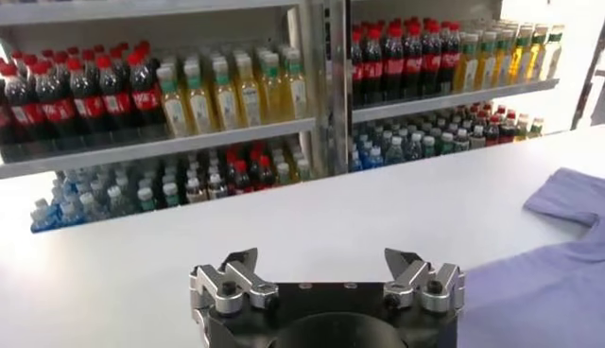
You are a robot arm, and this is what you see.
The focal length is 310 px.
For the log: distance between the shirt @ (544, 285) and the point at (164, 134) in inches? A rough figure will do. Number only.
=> 36
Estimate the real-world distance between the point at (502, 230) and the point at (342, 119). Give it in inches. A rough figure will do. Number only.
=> 23
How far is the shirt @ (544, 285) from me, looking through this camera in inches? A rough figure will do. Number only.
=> 11
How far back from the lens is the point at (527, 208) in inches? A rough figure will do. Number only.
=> 15
